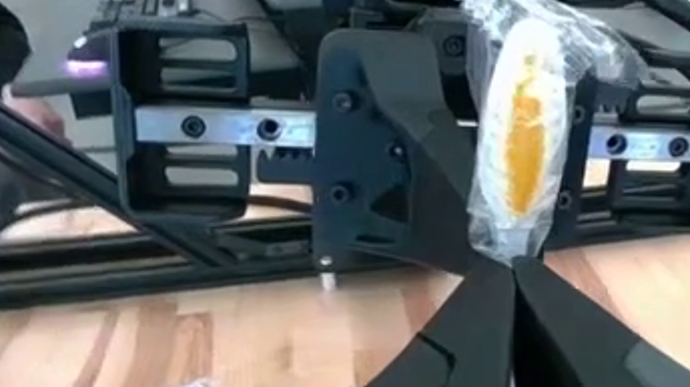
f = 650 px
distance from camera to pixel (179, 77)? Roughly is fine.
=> 7 in or so.
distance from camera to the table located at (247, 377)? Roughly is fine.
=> 19 in or so.
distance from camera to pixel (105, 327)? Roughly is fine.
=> 21 in or so.
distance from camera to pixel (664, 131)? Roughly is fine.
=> 7 in or so.
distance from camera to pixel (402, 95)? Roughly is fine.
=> 6 in or so.
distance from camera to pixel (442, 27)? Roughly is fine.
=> 7 in or so.
